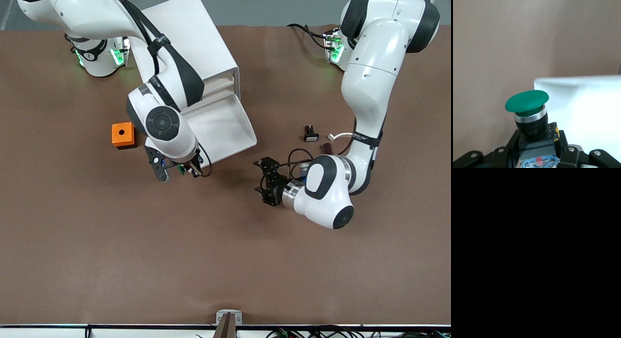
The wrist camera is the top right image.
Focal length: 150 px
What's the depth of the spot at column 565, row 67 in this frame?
Approximately 28.5 centimetres.
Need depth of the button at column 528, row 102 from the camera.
About 12.2 centimetres from the camera.
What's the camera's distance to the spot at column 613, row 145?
Around 27.0 centimetres.
